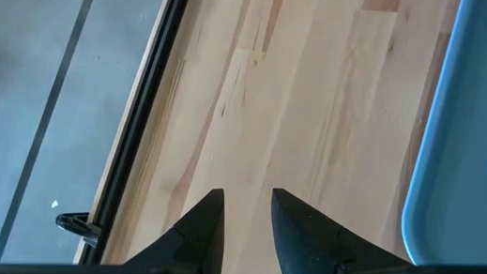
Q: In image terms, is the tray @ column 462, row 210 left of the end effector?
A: nope
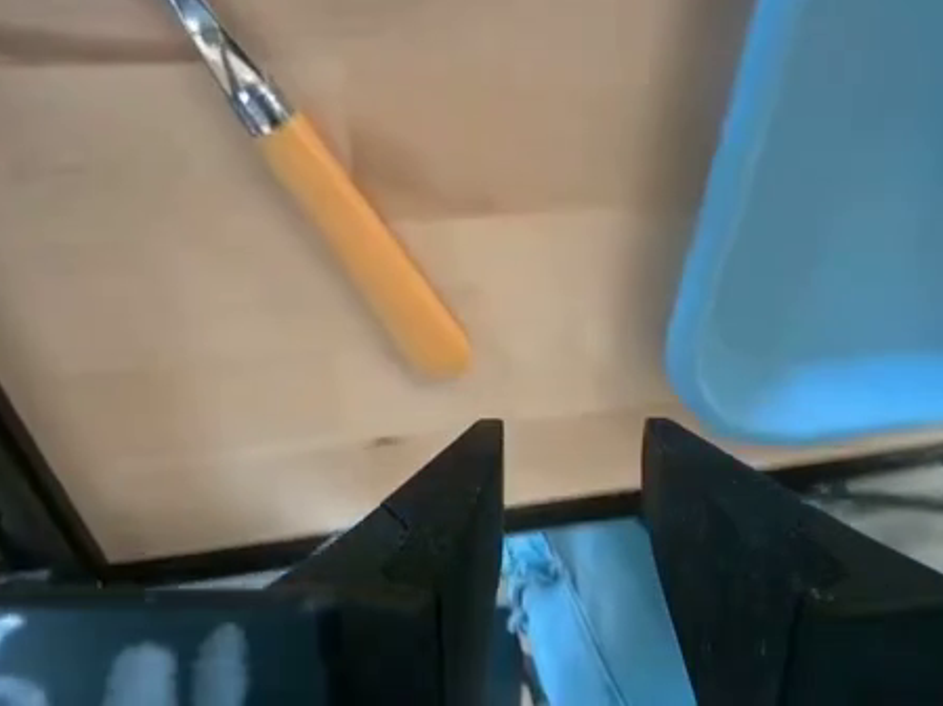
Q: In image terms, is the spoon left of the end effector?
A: yep
